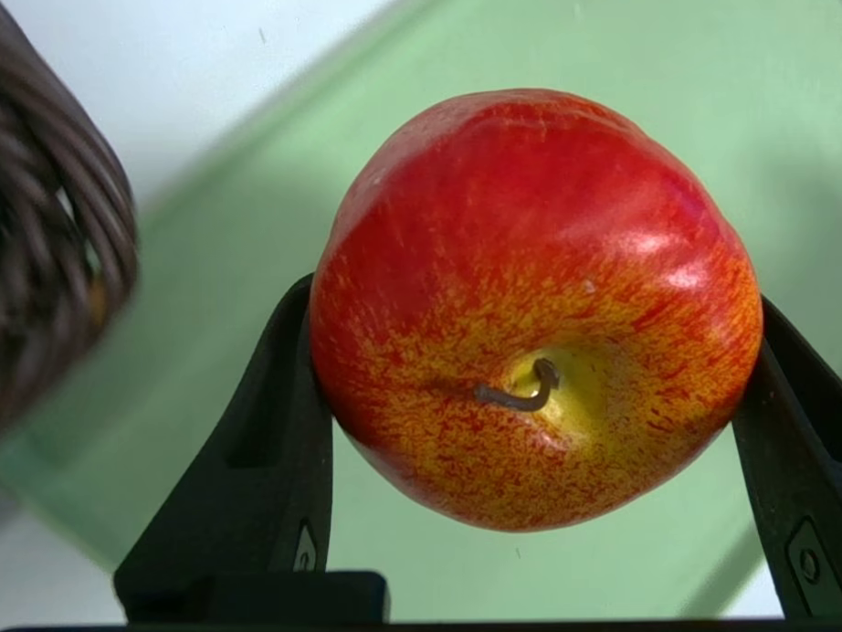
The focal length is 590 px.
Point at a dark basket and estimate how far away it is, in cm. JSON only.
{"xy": [15, 190], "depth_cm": 9.9}
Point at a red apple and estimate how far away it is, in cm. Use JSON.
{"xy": [534, 300], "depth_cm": 7.8}
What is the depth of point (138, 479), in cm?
19.1
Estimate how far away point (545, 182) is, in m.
0.077
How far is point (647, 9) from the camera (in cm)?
24.3
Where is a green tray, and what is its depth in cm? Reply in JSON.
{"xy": [758, 67], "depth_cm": 26.1}
